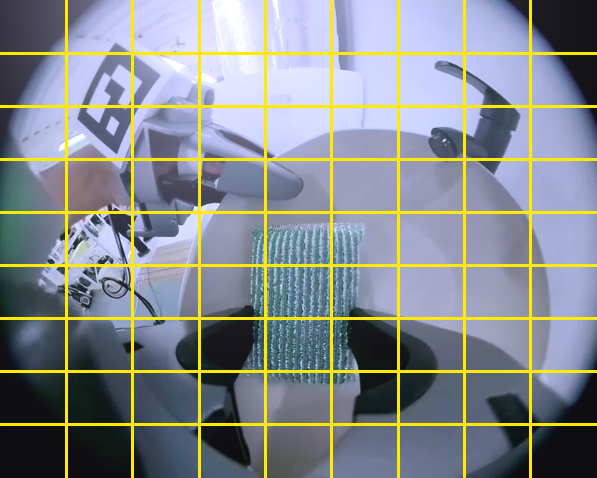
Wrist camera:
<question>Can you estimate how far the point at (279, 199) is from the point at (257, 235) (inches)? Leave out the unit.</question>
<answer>1.6</answer>
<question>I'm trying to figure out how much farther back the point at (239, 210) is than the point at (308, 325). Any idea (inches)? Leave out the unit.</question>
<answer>1.7</answer>
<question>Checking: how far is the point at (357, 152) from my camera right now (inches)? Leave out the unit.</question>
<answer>4.9</answer>
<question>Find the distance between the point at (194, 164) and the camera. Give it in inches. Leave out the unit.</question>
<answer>2.9</answer>
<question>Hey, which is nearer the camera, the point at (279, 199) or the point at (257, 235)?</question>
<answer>point at (257, 235)</answer>
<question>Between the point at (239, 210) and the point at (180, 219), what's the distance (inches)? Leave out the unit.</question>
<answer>2.5</answer>
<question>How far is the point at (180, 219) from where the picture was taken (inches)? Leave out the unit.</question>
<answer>4.4</answer>
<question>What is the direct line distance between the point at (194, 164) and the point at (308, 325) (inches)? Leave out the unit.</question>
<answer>4.9</answer>
